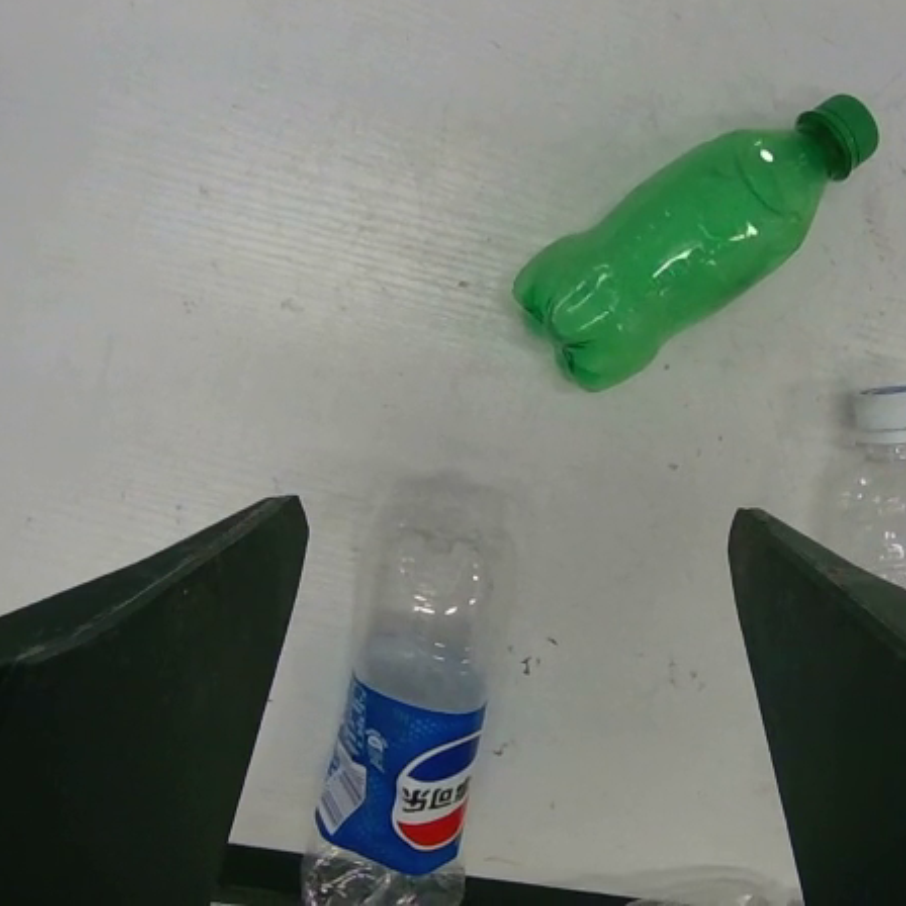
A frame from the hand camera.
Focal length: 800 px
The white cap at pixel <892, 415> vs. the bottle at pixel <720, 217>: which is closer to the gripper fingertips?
The bottle.
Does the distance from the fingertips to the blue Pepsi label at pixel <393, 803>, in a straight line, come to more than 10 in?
No.
